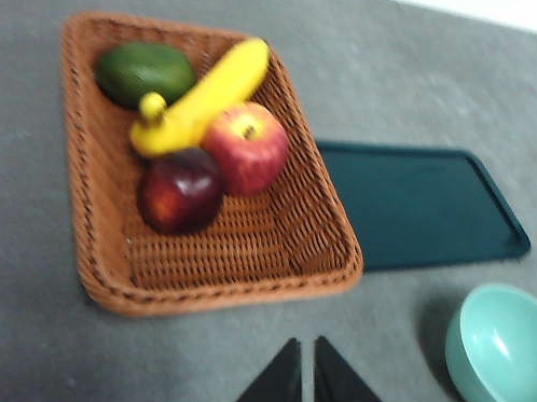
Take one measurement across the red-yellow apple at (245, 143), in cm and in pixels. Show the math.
Real size ≈ 7.0 cm
Endpoints: (227, 108), (268, 185)
Size in pixels = √((268 − 227)² + (185 − 108)²) = 87 px
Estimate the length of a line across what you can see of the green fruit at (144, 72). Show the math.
Real size ≈ 8.0 cm
Endpoints: (98, 80), (191, 65)
Size in pixels = √((191 − 98)² + (80 − 65)²) = 94 px
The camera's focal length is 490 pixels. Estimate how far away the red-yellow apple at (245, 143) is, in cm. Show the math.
Distance = focal length × real size ÷ size in pixels = 490 × 7.0 ÷ 87 = 39.4 cm
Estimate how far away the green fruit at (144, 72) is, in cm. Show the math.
Distance = focal length × real size ÷ size in pixels = 490 × 8.0 ÷ 94 = 41.7 cm
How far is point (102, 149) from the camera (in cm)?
37.3
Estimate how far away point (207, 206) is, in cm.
35.9
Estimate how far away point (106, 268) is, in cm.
29.4
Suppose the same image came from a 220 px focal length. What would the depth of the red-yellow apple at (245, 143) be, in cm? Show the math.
Distance = focal length × real size ÷ size in pixels = 220 × 7.0 ÷ 87 = 17.7 cm
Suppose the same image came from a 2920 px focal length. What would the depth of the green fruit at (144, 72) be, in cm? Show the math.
Distance = focal length × real size ÷ size in pixels = 2920 × 8.0 ÷ 94 = 248.5 cm
